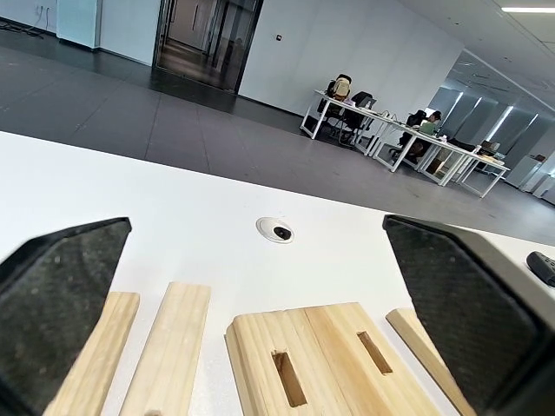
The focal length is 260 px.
Q1. How far off is the spot at pixel (114, 221) from whoever took this picture?
A. 15 cm
B. 46 cm
C. 9 cm
D. 26 cm
A1. C.

Q2. Depth order question: does the spot at pixel (244, 329) come after the spot at pixel (102, 291) going away from the camera?
A. Yes
B. No
A2. A.

Q3. What's the depth to the spot at pixel (254, 239)?
A. 35 cm
B. 56 cm
A3. A.

Q4. Quick check: how far is the spot at pixel (254, 239) from the spot at pixel (144, 399)?
A. 22 cm
B. 16 cm
C. 32 cm
D. 45 cm
A4. A.

Q5. Is it the case that the spot at pixel (175, 340) is closer to the camera than the spot at pixel (144, 399)?
A. Yes
B. No
A5. B.

Q6. Tell me the distance between the camera and the spot at pixel (208, 272).
A. 15 cm
B. 8 cm
C. 28 cm
D. 4 cm
A6. C.

Q7. Length of the straight line joining the spot at pixel (175, 340) and the spot at pixel (102, 291)?
A. 60 cm
B. 12 cm
C. 132 cm
D. 27 cm
A7. B.

Q8. distance between the spot at pixel (114, 221) and the spot at pixel (208, 272)?
A. 206 cm
B. 95 cm
C. 44 cm
D. 20 cm
A8. D.

